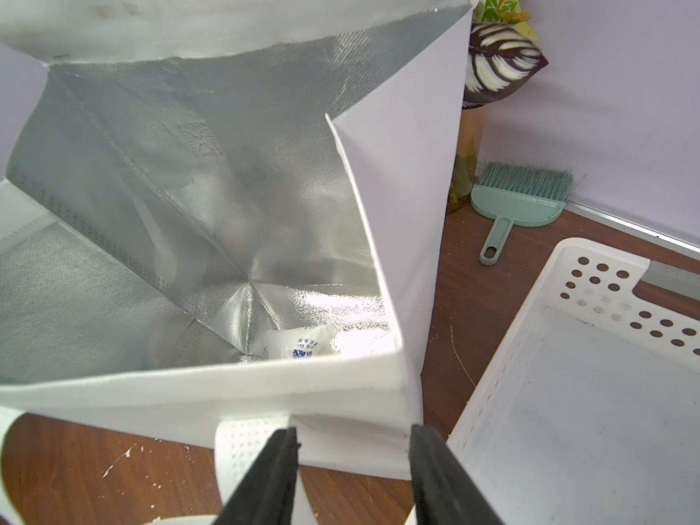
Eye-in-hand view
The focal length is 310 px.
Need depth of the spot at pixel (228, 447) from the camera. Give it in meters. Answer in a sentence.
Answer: The spot at pixel (228, 447) appears at a camera distance of 0.109 meters.
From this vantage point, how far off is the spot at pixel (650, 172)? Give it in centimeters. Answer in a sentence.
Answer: The spot at pixel (650, 172) is at a depth of 37.5 centimeters.
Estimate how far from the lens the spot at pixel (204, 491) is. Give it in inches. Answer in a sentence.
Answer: From the viewpoint of this photo, the spot at pixel (204, 491) is 11.1 inches away.
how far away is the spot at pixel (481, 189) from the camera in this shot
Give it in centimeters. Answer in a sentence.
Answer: The spot at pixel (481, 189) lies at roughly 46.7 centimeters from the camera.
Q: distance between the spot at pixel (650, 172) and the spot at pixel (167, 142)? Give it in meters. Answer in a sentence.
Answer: The distance separating the spot at pixel (650, 172) and the spot at pixel (167, 142) is roughly 0.502 meters.
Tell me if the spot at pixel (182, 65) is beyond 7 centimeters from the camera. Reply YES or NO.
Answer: YES.
